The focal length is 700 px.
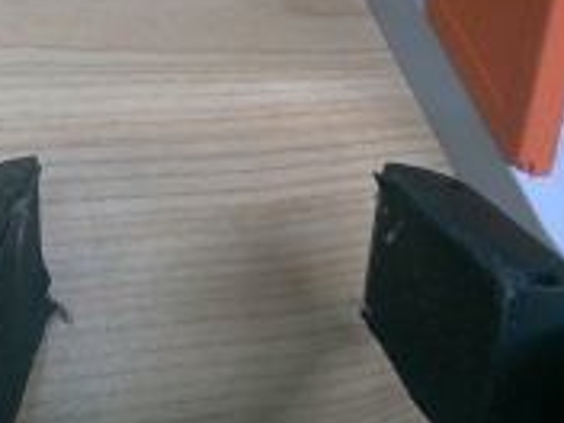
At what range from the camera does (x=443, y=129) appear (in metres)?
0.140

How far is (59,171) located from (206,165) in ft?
0.085

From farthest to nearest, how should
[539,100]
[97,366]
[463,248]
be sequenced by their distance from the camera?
1. [539,100]
2. [97,366]
3. [463,248]

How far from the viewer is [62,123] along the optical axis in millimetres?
118

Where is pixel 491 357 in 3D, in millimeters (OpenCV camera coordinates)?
(21, 15, 76)

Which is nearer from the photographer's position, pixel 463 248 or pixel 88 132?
pixel 463 248

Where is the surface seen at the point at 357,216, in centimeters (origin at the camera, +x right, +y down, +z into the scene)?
(1.3, 0.1, 12.8)

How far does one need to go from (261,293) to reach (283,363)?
1.2cm

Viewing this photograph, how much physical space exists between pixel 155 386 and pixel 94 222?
0.028 metres

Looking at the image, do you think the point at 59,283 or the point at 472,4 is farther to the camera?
the point at 472,4

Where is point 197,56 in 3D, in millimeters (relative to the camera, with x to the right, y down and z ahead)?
(-17, -30, 135)

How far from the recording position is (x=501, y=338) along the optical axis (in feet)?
0.245

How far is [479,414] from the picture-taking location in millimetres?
79

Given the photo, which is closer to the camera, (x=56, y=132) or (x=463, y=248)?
(x=463, y=248)

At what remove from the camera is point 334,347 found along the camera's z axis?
11.4 cm

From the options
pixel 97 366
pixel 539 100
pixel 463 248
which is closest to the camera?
pixel 463 248

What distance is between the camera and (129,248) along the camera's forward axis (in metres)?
0.111

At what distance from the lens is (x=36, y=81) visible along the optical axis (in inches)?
4.75

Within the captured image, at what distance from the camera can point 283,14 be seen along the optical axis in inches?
5.81

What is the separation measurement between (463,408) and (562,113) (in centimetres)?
6.2

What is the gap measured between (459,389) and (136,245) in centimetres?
5.4

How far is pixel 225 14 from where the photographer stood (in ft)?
0.469
